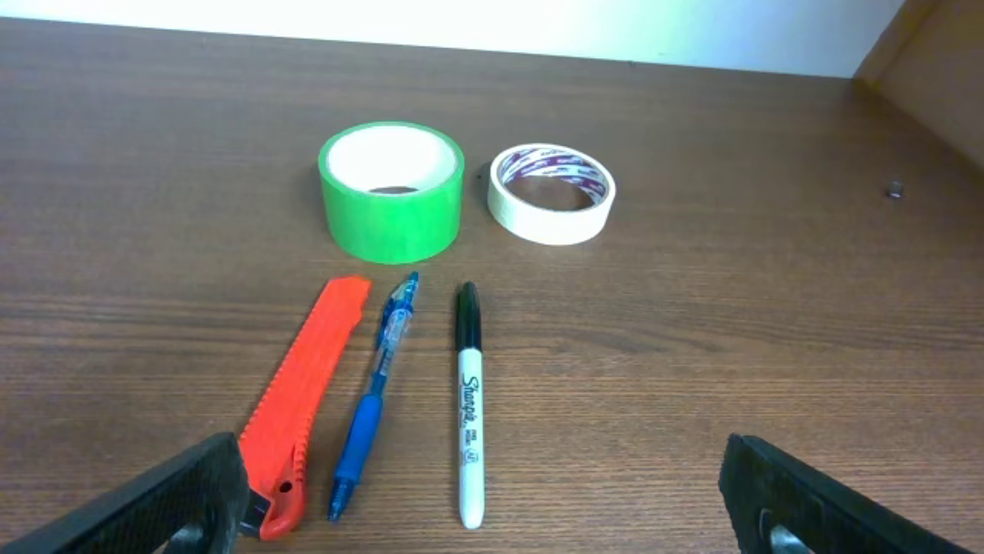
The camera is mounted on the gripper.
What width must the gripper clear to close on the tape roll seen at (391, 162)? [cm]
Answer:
8.2
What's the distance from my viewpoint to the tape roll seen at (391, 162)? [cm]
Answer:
35.8
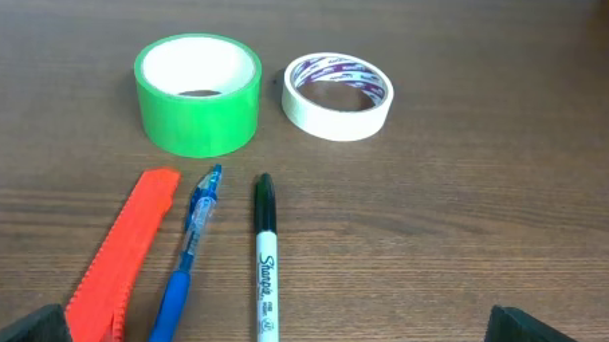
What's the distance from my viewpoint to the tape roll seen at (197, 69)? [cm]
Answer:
35.8
